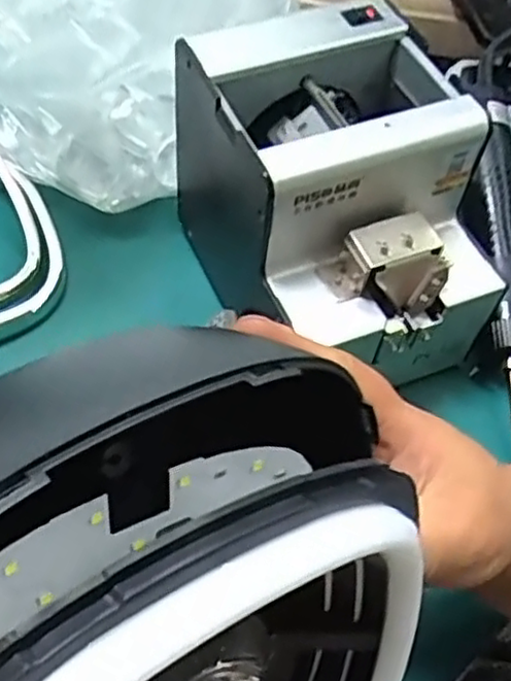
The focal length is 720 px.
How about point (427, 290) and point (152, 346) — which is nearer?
point (152, 346)

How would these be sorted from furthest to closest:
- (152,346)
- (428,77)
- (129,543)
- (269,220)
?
(428,77) → (269,220) → (152,346) → (129,543)

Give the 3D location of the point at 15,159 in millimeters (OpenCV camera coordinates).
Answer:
(-170, -127, 516)

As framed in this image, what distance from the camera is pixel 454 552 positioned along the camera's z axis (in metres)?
0.25

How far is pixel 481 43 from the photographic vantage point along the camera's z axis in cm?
60.8

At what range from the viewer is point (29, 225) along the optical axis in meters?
0.49

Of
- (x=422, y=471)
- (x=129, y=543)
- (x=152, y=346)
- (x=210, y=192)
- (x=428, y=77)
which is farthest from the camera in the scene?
(x=210, y=192)

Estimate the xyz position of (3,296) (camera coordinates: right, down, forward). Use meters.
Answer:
(-0.162, -0.028, 0.461)

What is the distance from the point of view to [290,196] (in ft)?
1.19

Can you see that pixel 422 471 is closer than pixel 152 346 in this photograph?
No

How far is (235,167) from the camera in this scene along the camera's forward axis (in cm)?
41.0

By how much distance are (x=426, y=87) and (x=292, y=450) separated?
29.4 centimetres

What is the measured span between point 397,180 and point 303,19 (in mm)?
116

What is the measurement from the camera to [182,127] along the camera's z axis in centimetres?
45.8

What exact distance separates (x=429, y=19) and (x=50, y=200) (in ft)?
1.14

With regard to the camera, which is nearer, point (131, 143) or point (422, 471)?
point (422, 471)

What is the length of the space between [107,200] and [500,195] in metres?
0.26

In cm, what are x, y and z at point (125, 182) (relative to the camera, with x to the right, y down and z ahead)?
(-8.9, -10.6, 49.9)

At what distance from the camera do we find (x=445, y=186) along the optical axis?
40.4 centimetres

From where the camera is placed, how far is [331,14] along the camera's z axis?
43.2cm

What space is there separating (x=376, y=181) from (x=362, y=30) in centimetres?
9.5

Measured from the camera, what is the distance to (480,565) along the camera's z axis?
0.859ft

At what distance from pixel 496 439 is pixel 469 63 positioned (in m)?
0.31
